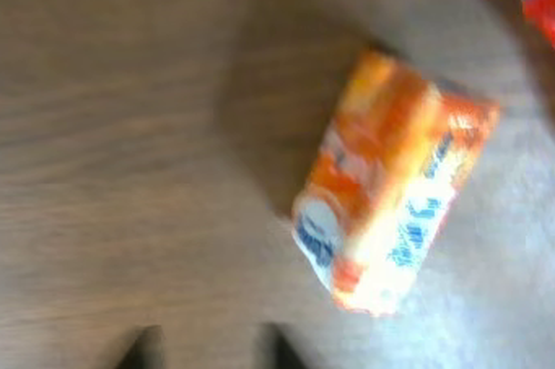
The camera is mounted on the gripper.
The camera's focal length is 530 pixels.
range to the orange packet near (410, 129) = 14.6 cm.
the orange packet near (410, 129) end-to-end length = 7.0 cm.
